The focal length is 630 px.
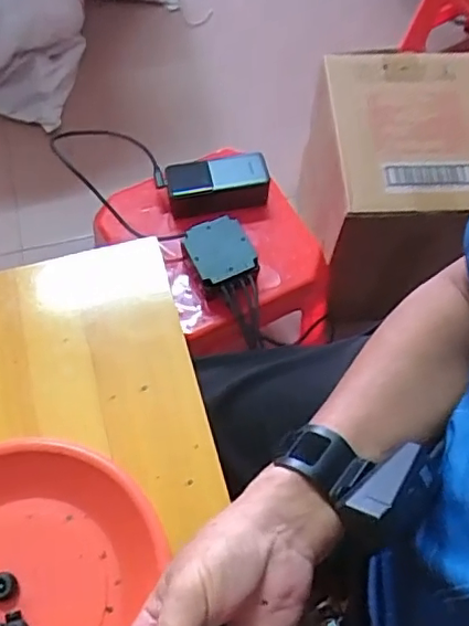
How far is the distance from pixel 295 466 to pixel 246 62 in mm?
1060

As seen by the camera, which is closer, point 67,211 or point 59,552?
point 59,552

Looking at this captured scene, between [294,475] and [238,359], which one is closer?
[294,475]

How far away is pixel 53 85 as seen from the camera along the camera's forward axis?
1143 mm

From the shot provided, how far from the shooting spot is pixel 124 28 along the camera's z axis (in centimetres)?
120.0

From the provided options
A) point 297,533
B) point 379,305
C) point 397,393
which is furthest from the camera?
point 379,305

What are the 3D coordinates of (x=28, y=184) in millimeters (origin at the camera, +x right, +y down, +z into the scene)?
(-397, -246, 1208)

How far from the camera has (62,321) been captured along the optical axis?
0.502 m

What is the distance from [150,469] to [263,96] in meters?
1.035

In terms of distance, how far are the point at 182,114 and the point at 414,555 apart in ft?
3.556

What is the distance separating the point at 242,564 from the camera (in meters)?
0.333

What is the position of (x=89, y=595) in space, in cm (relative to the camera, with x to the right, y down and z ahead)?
(-9.7, 19.0, 42.0)

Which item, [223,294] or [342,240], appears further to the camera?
[342,240]

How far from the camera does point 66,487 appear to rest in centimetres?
44.5

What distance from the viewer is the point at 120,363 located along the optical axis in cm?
49.1

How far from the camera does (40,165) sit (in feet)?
3.886

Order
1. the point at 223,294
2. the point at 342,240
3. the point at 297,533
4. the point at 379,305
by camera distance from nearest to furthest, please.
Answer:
the point at 297,533
the point at 223,294
the point at 342,240
the point at 379,305

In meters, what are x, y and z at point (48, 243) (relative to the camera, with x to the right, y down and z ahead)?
(-0.322, -0.120, 1.083)

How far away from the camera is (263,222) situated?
814mm

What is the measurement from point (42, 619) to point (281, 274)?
48.1cm

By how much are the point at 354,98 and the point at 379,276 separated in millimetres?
256

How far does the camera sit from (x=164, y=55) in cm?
121.2

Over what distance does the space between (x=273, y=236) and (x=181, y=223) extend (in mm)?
120
